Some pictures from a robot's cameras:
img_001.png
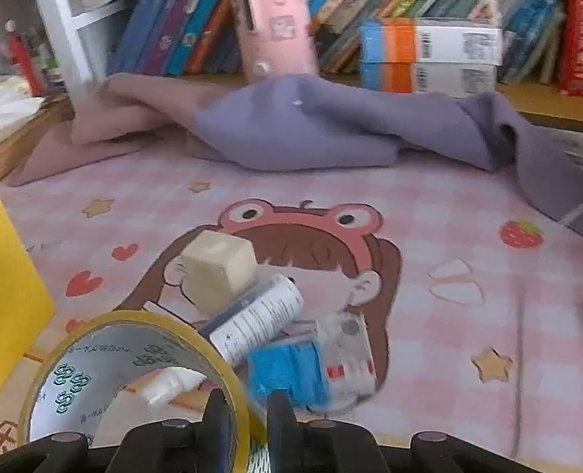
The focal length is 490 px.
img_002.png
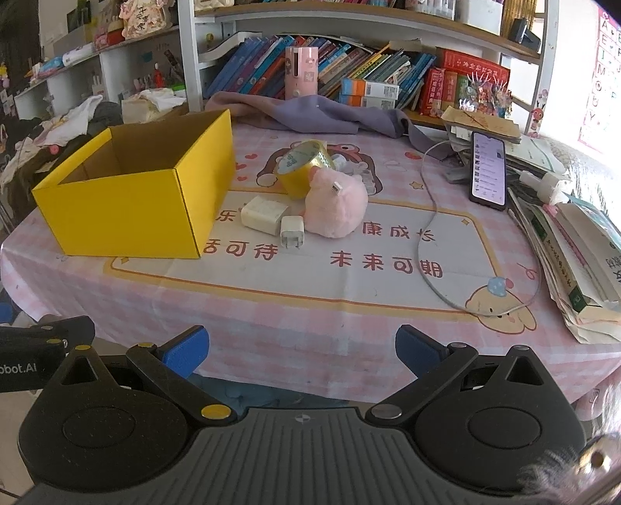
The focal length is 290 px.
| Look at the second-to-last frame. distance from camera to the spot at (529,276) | 33.1 cm |
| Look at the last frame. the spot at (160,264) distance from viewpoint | 31.5 cm |
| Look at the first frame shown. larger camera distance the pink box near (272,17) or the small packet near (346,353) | The pink box |
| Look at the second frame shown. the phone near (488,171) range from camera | 42.6 cm |
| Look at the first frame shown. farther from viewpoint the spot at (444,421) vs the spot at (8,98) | The spot at (8,98) |
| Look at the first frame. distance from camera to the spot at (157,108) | 52.4 cm |
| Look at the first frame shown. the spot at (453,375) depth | 27.5 cm |
